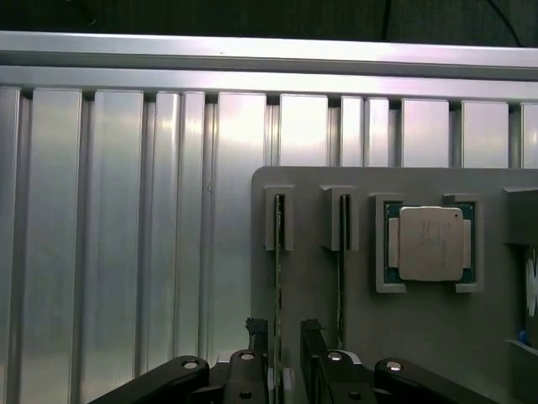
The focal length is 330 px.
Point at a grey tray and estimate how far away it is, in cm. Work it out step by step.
Position in the image: (472, 337)
Edges: (251, 278), (523, 284)
Apparent size = √((523 − 251)² + (284 − 278)²) = 272 px
Real size ≈ 17.1 cm
Depth = focal length × real size / apparent size = 330 × 17.1 / 272 = 20.7 cm
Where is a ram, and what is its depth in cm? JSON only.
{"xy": [279, 277], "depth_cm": 19.3}
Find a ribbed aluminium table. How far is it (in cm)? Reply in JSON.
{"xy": [118, 236], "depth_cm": 20.8}
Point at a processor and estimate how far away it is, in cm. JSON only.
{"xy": [429, 245], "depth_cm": 19.1}
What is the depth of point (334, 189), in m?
0.184
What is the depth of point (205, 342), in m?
0.207
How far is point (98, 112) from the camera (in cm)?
21.0
